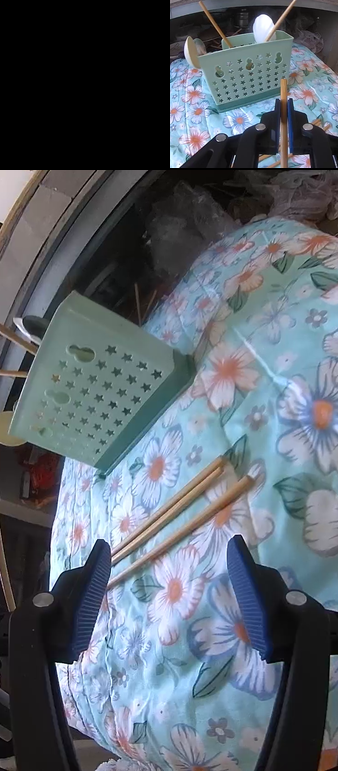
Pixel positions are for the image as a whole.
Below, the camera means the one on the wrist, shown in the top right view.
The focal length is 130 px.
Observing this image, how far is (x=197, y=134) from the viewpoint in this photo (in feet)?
0.763

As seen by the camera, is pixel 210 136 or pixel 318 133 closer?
pixel 318 133

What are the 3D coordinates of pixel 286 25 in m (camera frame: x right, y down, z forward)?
(0.204, -0.379, 0.748)

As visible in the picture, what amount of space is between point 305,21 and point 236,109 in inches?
25.96

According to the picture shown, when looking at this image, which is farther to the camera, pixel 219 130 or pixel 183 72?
pixel 183 72

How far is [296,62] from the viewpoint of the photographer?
39.2 centimetres

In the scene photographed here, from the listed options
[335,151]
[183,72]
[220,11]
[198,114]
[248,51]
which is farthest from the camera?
[220,11]

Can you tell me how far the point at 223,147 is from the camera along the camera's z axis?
0.067 m

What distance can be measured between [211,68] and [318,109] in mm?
243

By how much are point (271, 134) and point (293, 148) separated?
17 millimetres

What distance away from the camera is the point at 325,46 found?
2.148 ft

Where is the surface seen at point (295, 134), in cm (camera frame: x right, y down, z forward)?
(2.5, 3.3, 7.4)

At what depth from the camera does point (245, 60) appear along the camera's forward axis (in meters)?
0.225

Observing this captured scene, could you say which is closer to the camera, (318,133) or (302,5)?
(318,133)

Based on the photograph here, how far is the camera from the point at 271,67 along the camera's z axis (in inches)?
9.93

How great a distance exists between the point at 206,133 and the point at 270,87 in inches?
6.96

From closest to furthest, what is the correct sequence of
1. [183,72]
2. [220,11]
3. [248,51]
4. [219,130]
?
[248,51] < [219,130] < [183,72] < [220,11]

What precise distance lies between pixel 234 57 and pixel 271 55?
73 millimetres

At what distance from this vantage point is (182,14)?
0.318 meters

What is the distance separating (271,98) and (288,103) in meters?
0.181

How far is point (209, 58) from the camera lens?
0.655 feet

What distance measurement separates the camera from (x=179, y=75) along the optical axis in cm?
36.3

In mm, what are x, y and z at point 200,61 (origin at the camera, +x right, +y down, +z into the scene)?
(-92, -34, 198)
